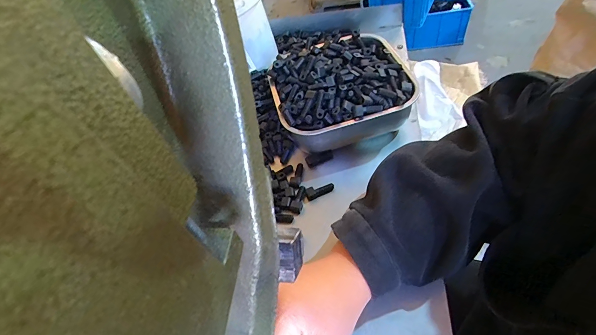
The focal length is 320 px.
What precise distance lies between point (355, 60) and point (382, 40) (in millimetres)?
62

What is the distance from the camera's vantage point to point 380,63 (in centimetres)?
41.7

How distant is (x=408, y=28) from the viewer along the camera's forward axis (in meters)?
1.724

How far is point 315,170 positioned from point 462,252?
20.3cm

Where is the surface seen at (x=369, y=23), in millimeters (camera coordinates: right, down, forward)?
(135, -273, 604)

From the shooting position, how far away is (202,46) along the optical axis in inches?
4.32

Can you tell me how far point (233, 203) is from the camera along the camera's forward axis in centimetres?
12.9

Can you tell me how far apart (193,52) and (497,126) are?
0.922ft

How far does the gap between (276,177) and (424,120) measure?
1.202 m

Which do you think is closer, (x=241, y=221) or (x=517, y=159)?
(x=241, y=221)

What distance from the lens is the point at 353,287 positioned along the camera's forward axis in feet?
0.836

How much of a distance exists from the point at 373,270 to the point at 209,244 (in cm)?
19.4

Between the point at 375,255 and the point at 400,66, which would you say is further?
the point at 400,66

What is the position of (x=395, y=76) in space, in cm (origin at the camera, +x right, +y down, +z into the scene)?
(12.5, -11.6, 40.8)

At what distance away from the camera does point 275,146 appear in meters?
0.451

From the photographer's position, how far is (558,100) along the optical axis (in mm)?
246

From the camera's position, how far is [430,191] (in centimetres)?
29.0

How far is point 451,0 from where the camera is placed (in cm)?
182.7

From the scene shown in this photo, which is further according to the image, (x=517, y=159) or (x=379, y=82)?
(x=379, y=82)

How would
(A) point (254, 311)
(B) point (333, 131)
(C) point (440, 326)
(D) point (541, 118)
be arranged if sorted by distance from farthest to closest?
(B) point (333, 131), (C) point (440, 326), (D) point (541, 118), (A) point (254, 311)

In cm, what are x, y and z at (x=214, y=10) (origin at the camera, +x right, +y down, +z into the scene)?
(-2.7, -5.1, 10.3)

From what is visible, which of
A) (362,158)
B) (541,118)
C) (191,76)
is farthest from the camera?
(362,158)

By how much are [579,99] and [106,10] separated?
0.990ft
